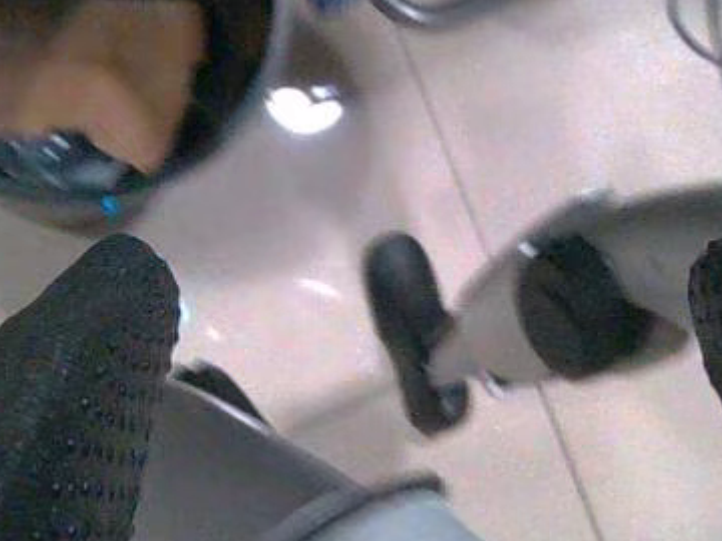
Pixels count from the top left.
The distance of the surface at <275, 15> from the surface at <528, 161> is about 15.4 inches.
The distance of the surface at <13, 377> from the surface at <556, 303> is about 15.8 inches.
The distance of the surface at <303, 319> from the surface at <57, 171> is about 9.6 inches.
Weighing the surface at <528, 161> against the surface at <57, 171> for camera distance, the nearer is the surface at <57, 171>.
Between the surface at <303, 319> and the surface at <275, 15>, the greater distance from the camera belongs to the surface at <303, 319>.
In this image, the depth of the surface at <544, 463> is roughly 31.1 inches.
Between the surface at <13, 377> and the surface at <556, 303>, the greater distance from the camera belongs to the surface at <556, 303>.
